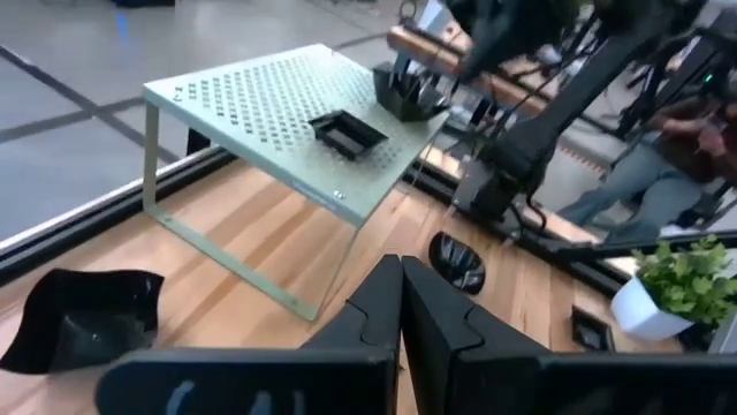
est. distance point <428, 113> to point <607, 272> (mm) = 429
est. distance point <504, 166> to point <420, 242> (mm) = 184
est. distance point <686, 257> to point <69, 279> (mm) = 702
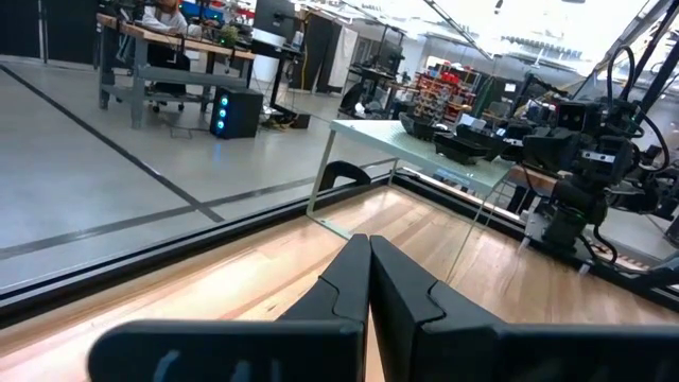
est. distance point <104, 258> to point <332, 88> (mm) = 4619
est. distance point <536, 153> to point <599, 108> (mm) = 117
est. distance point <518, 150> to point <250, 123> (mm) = 3409
